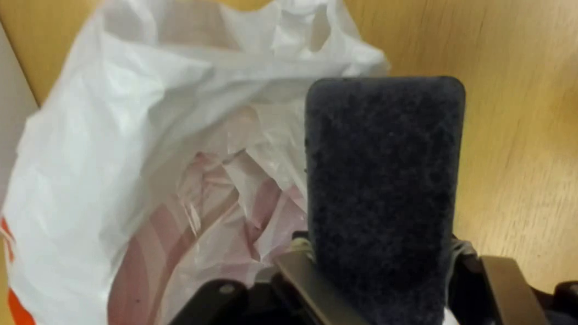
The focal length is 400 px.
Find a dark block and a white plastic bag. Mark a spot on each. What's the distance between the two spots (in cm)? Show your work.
Dark block: pixel (386, 165), depth ≈ 13.1 cm
White plastic bag: pixel (78, 153), depth ≈ 17.0 cm
Offset across the image ≈ 12.1 cm
Depth offset = 17.0 - 13.1 = 3.9 cm
Total distance = √(offset across the image² + depth offset²) = √(12.1² + 3.9²) = 12.7 cm
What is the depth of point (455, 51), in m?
0.309
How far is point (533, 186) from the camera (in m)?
0.316
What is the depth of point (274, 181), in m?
0.318
